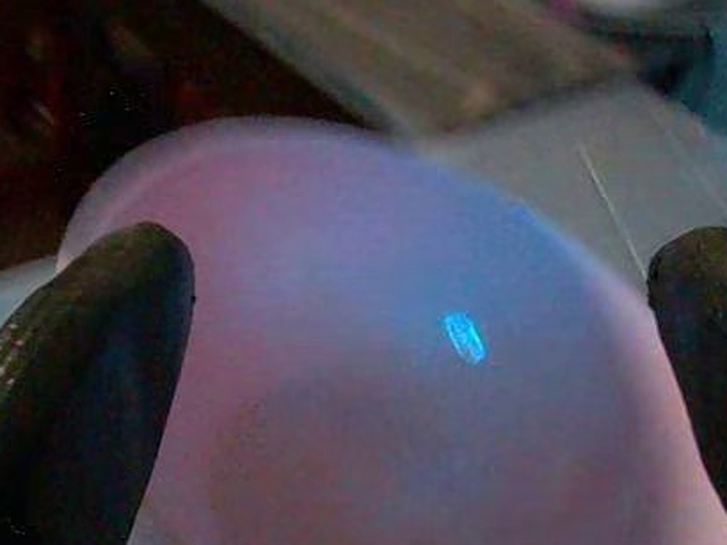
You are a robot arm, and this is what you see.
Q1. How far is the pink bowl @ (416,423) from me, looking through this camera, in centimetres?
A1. 19.7 centimetres.

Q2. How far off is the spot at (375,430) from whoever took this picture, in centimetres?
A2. 19.4 centimetres.

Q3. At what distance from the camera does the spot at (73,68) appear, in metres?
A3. 0.971 metres.

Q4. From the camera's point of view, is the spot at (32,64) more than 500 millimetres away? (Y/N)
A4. Y.

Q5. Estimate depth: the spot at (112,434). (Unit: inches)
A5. 3.0 inches.

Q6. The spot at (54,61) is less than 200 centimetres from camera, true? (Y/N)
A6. Y.

